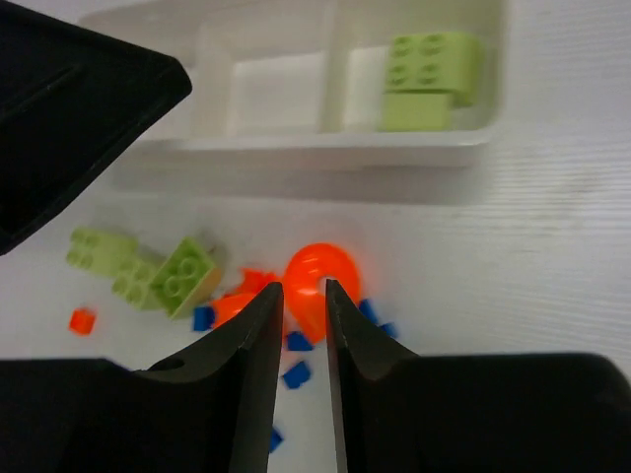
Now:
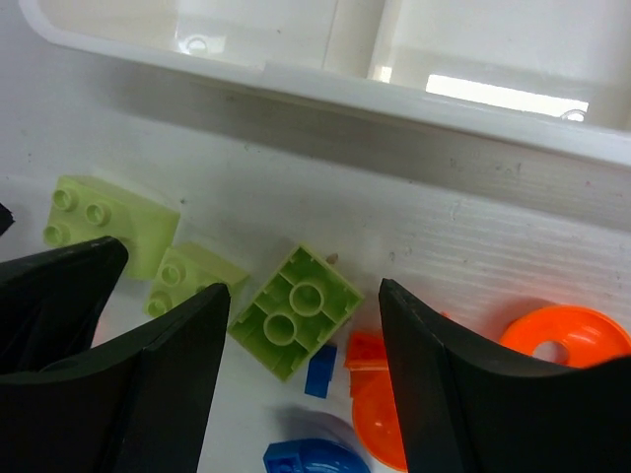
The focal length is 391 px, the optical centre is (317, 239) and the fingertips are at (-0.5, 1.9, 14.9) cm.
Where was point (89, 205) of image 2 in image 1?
[86, 238]
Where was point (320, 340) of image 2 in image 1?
[191, 291]
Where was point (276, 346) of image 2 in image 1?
[169, 297]
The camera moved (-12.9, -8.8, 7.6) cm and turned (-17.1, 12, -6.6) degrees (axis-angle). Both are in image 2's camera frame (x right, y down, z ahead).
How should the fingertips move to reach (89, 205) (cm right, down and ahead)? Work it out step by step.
Same point in image 1: (86, 238)
Lens distortion: small
Corrected for the turn = (86, 238) rotated by (17.1, -12, 6.6) degrees = (-54, 67)
Shift in x = -54 - 89 = -143 px
Pixels from centre = -54 - 317 = -371 px
Depth = (focal length * move right - pixels from centre * move ahead) / shift = (391 * (-12.9) - (-371) * 7.6) / (-143) = (-5043.9 - (-2819.6)) / (-143) = -2224.3 / (-143) = 15.6 cm
Right of the camera ≈ -9.3 cm
Down from the camera ≈ -1.4 cm
Offset = (right, down, depth) - fingertips = (-9.3, -1.4, 15.6) - (-0.5, 1.9, 14.9) = (-8.8, -3.3, 0.7) cm
If I closed now, would that point be between the fingertips? no
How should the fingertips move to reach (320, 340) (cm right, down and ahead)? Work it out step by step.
Same point in image 1: (191, 291)
Lens distortion: small
Corrected for the turn = (191, 291) rotated by (17.1, -12, 6.6) degrees = (91, 151)
Shift in x = 91 - 320 = -229 px
Pixels from centre = 91 - 317 = -226 px
Depth = (focal length * move right - pixels from centre * move ahead) / shift = (391 * (-12.9) - (-226) * 7.6) / (-229) = (-5043.9 - (-1717.6)) / (-229) = -3326.3 / (-229) = 14.5 cm
Right of the camera = (x - centre x) * depth / focal length = (320 - 317) * 14.5 / 391 = 0.1 cm
Down from the camera = (y - centre y) * depth / focal length = (340 - 239) * 14.5 / 391 = 3.7 cm
Offset = (right, down, depth) - fingertips = (0.1, 3.7, 14.5) - (-0.5, 1.9, 14.9) = (0.6, 1.8, -0.4) cm
If I closed now, would that point be between the fingertips? yes
